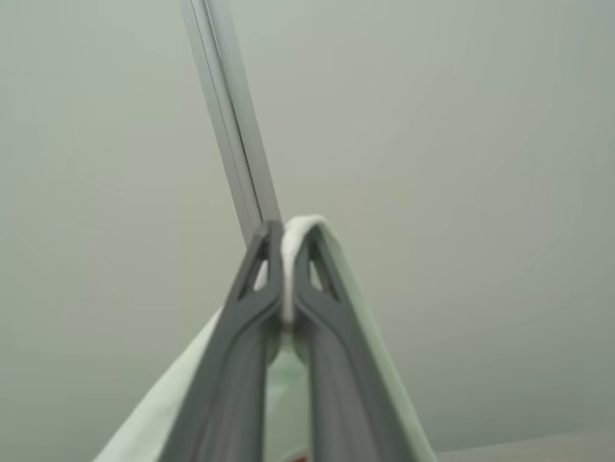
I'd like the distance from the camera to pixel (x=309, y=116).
0.654 m
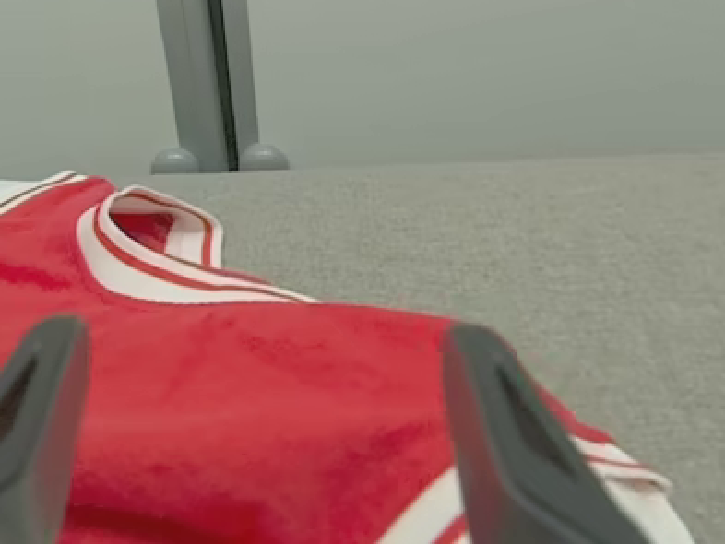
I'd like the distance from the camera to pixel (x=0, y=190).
0.395 m
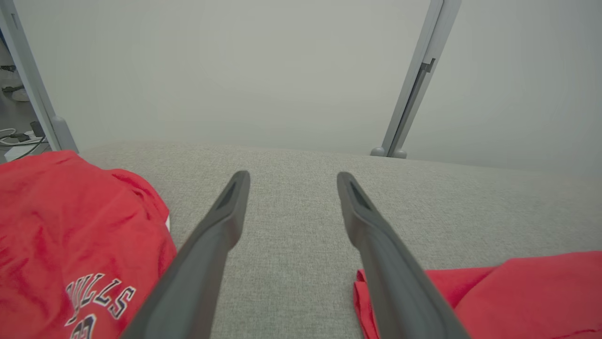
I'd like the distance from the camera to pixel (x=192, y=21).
0.531 m
